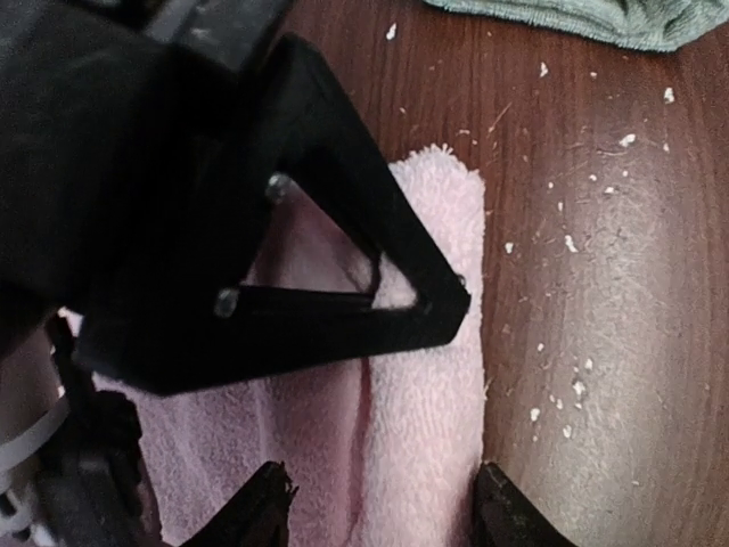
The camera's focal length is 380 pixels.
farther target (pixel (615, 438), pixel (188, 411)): pixel (188, 411)
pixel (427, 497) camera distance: 9.3 centimetres
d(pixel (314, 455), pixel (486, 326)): 6.9 centimetres
